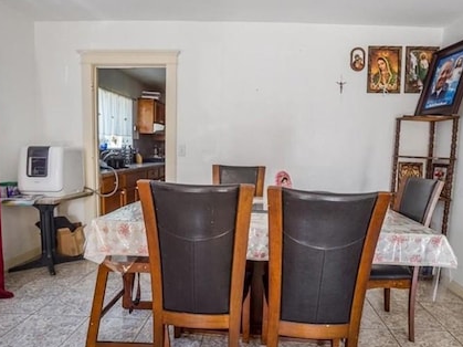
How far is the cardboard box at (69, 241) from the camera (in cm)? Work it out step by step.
Endpoints: (76, 224), (76, 256)
Physical size ≈ 29.8 cm
Size in the image = 256 − 224 = 32 px
Focal length ≈ 310 px
Depth = focal length × physical size ÷ size in the image = 310 × 29.8 ÷ 32 = 288.7 cm
